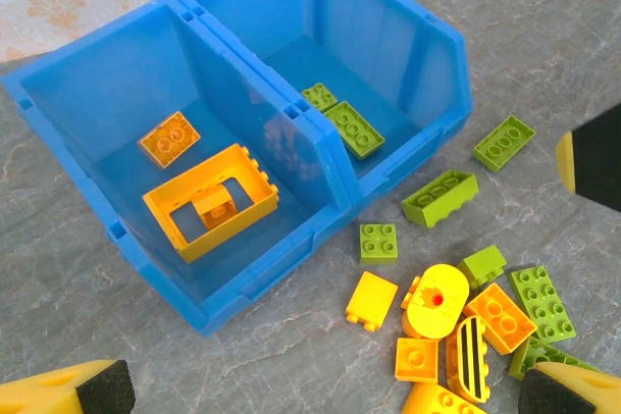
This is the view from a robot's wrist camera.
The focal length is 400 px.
What sign is the blue bin near (x=185, y=54)'s horizontal offset from centre if leftward counts as positive, negative or positive?

positive

Of the two sideways gaps around the blue bin near (x=185, y=54), is the gap to the left border the smaller one?

yes

